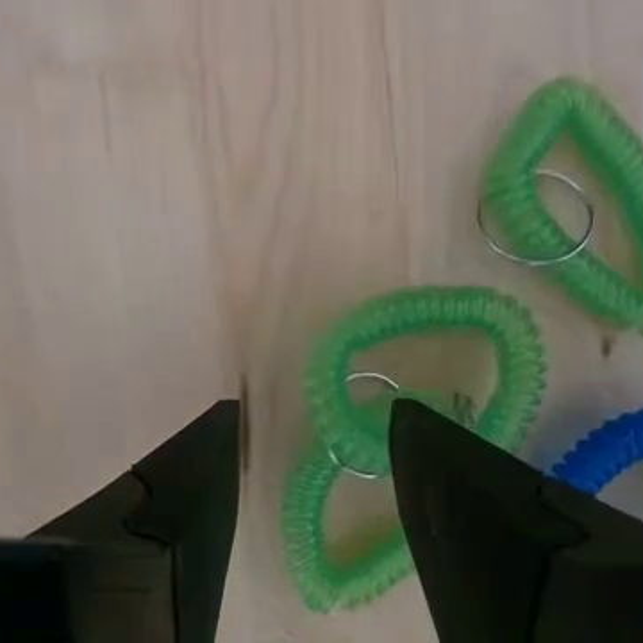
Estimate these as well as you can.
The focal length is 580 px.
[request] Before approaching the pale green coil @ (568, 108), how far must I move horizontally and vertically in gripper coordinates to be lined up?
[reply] right: 2.5 inches, up: 2.3 inches
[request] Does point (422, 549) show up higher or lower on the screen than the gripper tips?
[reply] lower
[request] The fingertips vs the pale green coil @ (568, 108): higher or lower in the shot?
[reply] lower
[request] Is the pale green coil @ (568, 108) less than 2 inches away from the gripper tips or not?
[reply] no
